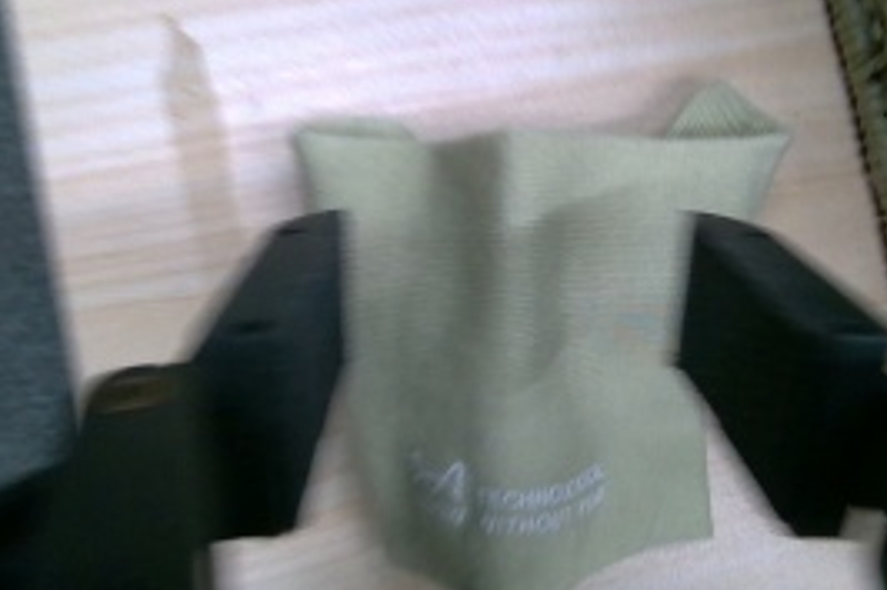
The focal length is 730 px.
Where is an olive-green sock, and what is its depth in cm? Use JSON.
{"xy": [518, 371], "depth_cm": 14.3}
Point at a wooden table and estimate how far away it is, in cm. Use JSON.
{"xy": [428, 8], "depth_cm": 15.3}
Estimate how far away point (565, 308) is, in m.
0.15
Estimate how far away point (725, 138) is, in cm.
15.6
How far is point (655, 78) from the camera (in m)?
0.16
